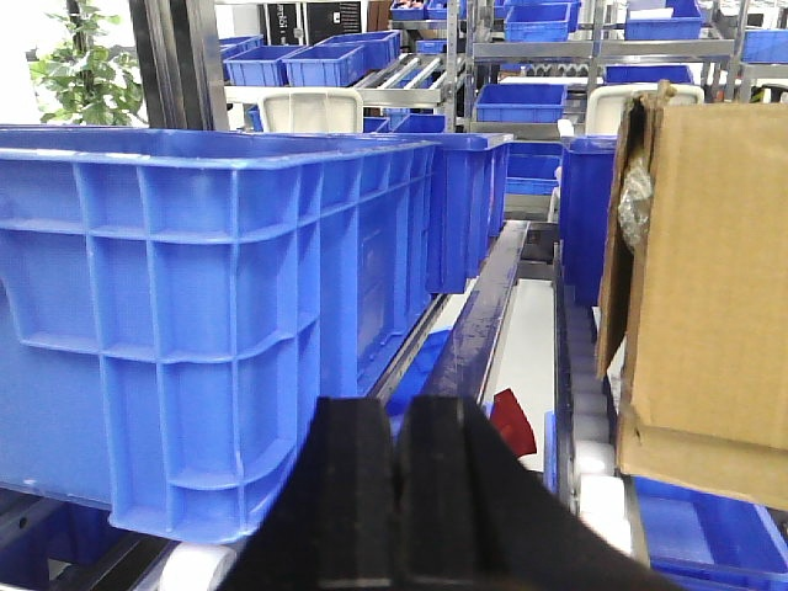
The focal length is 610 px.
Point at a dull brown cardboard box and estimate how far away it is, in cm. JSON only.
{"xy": [714, 283], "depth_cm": 28.0}
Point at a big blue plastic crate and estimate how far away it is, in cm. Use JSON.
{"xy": [211, 309], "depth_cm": 23.4}
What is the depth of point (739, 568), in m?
0.75
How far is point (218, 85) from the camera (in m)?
0.94
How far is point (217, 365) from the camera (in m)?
0.24
